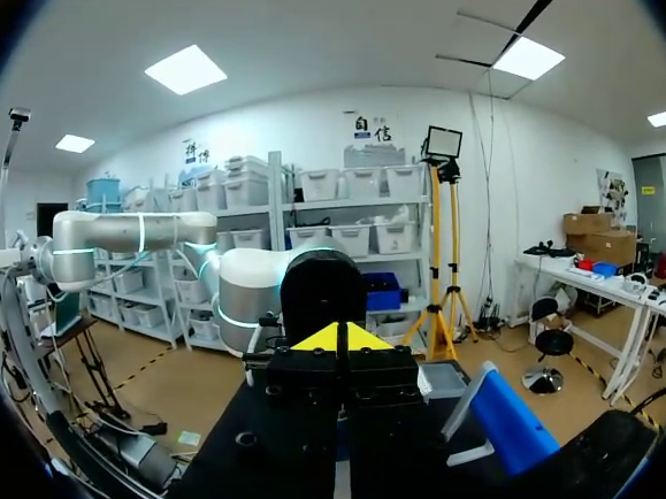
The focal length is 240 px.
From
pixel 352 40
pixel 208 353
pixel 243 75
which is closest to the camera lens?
pixel 352 40

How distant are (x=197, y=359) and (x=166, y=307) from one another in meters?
0.650

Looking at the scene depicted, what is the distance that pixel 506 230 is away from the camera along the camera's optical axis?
7.047 feet

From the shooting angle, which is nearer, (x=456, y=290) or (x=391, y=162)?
(x=456, y=290)

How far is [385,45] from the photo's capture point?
140.4cm

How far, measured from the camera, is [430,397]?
48.8 cm

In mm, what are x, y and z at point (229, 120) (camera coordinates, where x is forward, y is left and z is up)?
(2297, 1197, 1447)

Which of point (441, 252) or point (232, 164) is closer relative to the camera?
point (232, 164)

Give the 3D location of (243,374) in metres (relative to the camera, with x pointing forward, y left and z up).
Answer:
(1.784, 0.774, -1.072)

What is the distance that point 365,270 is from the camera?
233.5cm

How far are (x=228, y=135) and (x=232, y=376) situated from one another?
2433 millimetres

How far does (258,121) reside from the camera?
2.268m

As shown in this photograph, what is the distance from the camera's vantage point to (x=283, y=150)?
2.275 metres

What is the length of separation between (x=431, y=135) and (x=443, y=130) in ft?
0.345

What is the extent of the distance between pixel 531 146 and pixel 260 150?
317.2 centimetres

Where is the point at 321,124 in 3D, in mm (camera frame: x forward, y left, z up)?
(2211, 127, 1249)

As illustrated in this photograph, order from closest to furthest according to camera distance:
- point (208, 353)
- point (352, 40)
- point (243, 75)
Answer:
point (352, 40) → point (243, 75) → point (208, 353)

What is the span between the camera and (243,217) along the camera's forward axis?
229.5cm

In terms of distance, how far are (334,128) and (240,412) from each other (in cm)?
237.1

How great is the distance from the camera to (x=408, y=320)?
2.127 metres

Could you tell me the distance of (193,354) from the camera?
6.626 ft

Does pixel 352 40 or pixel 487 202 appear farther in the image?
pixel 487 202

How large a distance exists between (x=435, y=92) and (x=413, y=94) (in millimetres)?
265
